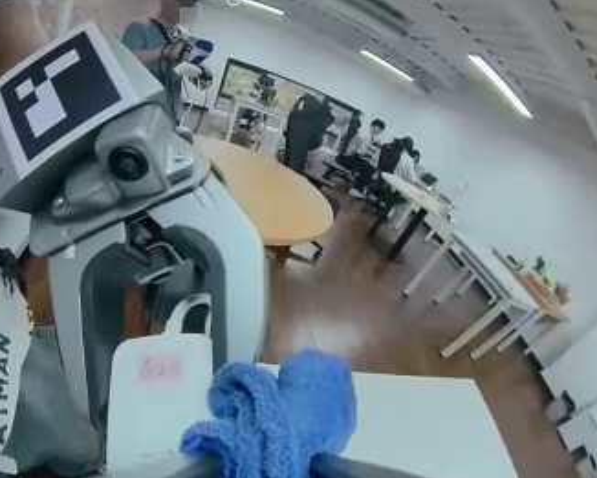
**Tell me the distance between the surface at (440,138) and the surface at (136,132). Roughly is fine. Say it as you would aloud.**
Six hundred eight centimetres.

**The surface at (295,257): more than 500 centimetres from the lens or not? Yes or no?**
No.

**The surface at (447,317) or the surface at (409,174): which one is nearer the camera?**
The surface at (447,317).

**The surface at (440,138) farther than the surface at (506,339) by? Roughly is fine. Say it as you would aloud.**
Two hundred forty-five centimetres.

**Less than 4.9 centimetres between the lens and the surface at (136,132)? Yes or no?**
No.

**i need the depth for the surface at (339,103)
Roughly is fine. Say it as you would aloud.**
Five hundred seventy-nine centimetres.

